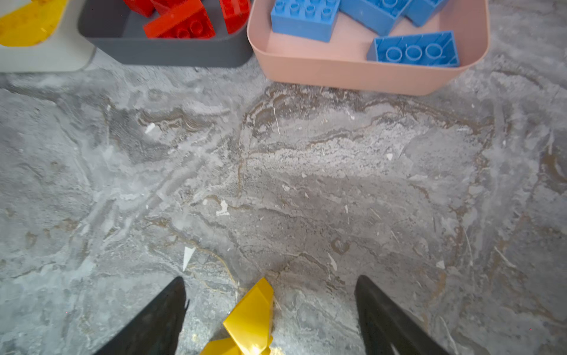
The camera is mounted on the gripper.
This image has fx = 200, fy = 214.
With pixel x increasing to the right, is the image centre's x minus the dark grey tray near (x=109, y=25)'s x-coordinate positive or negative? Positive.
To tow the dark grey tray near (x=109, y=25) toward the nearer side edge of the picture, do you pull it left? Yes.
